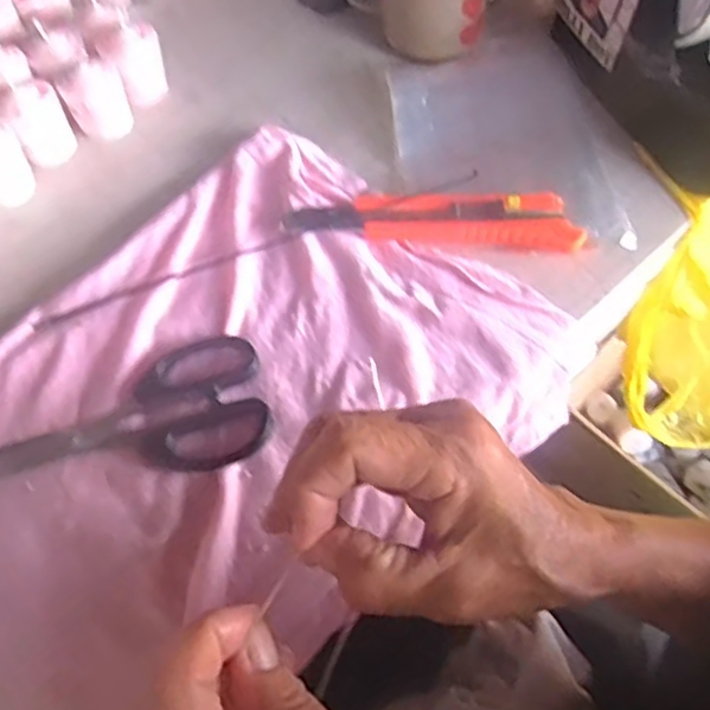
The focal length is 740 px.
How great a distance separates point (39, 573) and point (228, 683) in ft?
0.478

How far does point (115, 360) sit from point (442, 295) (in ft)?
0.581

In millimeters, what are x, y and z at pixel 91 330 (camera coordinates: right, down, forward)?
(-139, -15, 404)

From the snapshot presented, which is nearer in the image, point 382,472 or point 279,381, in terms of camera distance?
point 382,472

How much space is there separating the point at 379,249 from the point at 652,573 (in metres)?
0.221

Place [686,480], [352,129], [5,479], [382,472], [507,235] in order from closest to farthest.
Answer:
[382,472] < [5,479] < [507,235] < [352,129] < [686,480]

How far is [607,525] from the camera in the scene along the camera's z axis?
293 mm

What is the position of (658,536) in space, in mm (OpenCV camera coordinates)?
(125, 74, 307)

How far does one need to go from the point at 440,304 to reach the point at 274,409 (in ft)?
0.349

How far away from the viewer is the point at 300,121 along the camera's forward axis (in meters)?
0.490

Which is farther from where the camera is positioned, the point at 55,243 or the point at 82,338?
the point at 55,243

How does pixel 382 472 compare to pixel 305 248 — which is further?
pixel 305 248

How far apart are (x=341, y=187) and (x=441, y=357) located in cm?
13.0

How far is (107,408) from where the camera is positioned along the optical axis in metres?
0.385

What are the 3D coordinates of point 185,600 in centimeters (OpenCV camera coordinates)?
(-7.4, 10.6, 34.5)

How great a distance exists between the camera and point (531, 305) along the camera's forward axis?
1.346ft

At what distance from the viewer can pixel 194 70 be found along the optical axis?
0.523m

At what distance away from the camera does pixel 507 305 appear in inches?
16.07

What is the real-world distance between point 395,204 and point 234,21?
24.0 cm

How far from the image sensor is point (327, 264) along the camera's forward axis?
419 millimetres

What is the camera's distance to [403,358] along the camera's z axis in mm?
394

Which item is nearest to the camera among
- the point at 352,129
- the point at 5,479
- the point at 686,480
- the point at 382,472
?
the point at 382,472

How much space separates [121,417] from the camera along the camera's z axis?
1.253 ft
